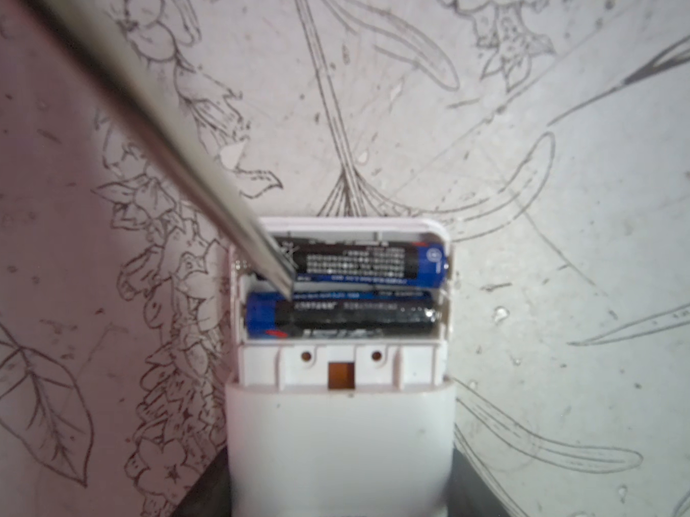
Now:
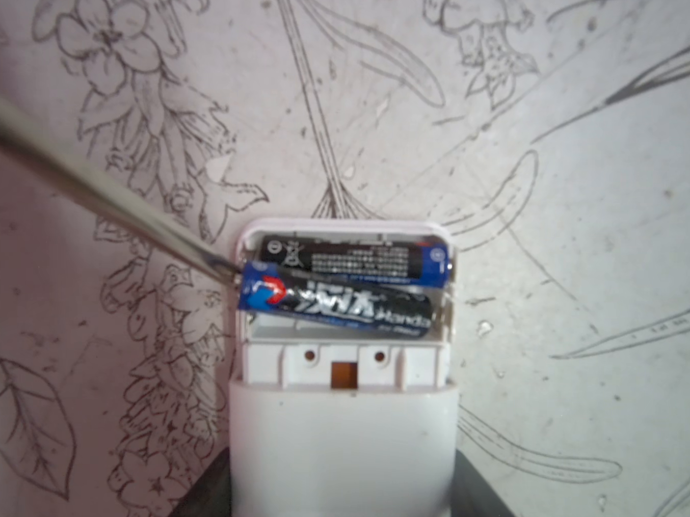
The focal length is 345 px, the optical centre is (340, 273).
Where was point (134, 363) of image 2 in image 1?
[150, 350]
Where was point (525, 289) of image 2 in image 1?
[542, 274]
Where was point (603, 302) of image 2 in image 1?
[623, 288]
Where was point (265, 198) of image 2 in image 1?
[278, 185]
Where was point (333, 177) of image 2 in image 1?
[346, 163]
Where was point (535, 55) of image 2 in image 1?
[551, 36]
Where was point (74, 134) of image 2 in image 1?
[92, 123]
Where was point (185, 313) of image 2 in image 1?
[200, 300]
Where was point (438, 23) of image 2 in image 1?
[451, 5]
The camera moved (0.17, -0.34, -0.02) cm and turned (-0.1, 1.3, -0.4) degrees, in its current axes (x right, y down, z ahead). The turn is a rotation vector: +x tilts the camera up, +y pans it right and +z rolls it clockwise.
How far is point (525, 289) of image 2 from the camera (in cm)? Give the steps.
In image 1: (542, 274)
Lens distortion: small
Corrected for the turn = (542, 274) rotated by (0.1, -1.3, 0.4) degrees = (532, 275)
Parallax in y = 275 - 289 = -14 px
Pixels from centre = 275 - 273 = 2 px
Depth = (focal length * move down - pixels from centre * move ahead) / parallax = (345 * (-0.34) - 2 * (-0.02)) / (-14) = (-117.3 - (-0.04)) / (-14) = -117.26 / (-14) = 8.4 cm
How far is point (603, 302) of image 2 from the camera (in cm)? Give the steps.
In image 1: (623, 288)
Lens distortion: small
Corrected for the turn = (623, 288) rotated by (0.1, -1.3, 0.4) degrees = (610, 289)
Parallax in y = 289 - 302 = -13 px
Pixels from centre = 289 - 273 = 16 px
Depth = (focal length * move down - pixels from centre * move ahead) / parallax = (345 * (-0.34) - 16 * (-0.02)) / (-13) = (-117.3 - (-0.32)) / (-13) = -116.98 / (-13) = 9.0 cm
